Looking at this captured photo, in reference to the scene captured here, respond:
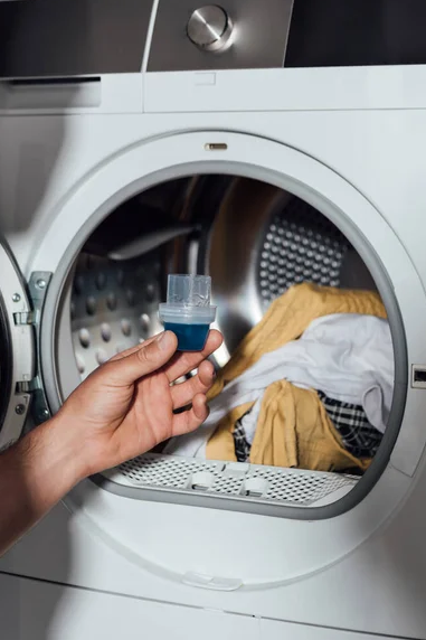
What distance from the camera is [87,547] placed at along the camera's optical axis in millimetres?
1065

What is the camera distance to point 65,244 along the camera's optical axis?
106cm

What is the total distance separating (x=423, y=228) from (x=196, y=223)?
22.8 inches

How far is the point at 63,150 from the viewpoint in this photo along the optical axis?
106 centimetres

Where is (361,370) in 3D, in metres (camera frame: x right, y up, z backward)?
(0.22, -0.08, -1.21)

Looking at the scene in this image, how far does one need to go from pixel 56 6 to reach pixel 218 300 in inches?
22.0

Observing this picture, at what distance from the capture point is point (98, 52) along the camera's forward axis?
1041 millimetres

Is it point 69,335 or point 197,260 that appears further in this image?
point 197,260

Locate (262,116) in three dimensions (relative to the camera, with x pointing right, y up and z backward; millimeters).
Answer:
(59, 244, -965)

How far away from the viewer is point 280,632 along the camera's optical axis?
39.2 inches

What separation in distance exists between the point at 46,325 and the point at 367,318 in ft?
1.62

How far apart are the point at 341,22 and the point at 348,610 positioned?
70 cm

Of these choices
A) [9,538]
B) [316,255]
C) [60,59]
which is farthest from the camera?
[316,255]

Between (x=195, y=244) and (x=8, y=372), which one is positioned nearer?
(x=8, y=372)

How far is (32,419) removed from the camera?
3.57 ft

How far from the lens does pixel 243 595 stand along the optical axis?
101cm

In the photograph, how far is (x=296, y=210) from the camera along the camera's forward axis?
1.37 meters

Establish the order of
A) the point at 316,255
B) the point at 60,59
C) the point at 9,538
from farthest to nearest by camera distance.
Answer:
the point at 316,255 > the point at 60,59 > the point at 9,538

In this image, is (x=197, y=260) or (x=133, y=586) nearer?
(x=133, y=586)

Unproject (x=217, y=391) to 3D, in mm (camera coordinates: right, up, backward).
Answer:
(7, -112, -1265)

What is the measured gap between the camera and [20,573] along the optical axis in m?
1.11

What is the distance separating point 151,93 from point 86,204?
16cm

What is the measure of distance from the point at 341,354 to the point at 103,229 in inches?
17.0
